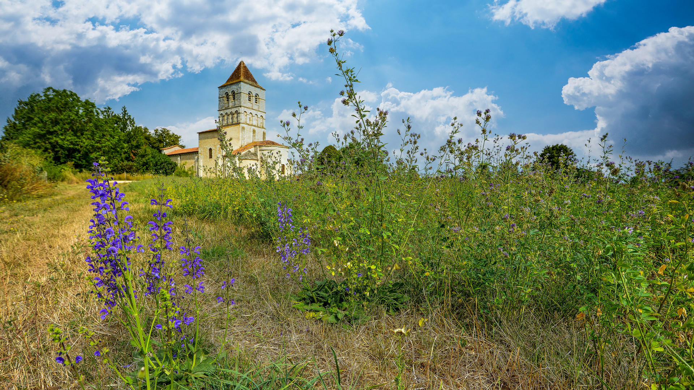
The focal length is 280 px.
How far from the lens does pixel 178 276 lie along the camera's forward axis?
3326 mm

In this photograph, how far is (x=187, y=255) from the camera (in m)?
2.11

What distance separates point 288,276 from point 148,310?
1374mm

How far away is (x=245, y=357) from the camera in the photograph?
6.54 feet

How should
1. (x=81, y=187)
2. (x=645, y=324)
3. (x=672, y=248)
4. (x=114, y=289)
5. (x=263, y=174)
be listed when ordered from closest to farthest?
(x=645, y=324), (x=114, y=289), (x=672, y=248), (x=263, y=174), (x=81, y=187)

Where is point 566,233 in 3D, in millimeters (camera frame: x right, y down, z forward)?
(1793, 317, 2287)

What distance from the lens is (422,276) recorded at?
252 cm

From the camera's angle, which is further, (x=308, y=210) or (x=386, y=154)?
(x=308, y=210)

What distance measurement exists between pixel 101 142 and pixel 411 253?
117 ft

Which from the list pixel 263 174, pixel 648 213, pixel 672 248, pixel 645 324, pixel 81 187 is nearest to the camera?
pixel 645 324

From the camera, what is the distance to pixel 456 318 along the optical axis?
2.38m

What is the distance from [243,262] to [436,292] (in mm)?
2474

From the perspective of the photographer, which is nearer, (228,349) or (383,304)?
(228,349)

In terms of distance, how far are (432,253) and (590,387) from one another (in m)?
1.32

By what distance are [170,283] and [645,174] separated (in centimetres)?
533

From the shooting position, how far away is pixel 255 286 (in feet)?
10.3

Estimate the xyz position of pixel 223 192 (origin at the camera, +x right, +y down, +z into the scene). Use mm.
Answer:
(-2770, -61, 6312)

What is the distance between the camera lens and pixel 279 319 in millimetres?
2564

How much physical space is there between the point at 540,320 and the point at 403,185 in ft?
5.42

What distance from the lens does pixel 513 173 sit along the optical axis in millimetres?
2945

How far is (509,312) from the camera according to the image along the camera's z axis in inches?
86.7

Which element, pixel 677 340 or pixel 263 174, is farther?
pixel 263 174

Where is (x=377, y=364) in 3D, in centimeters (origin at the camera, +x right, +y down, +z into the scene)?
(22, 120, 198)
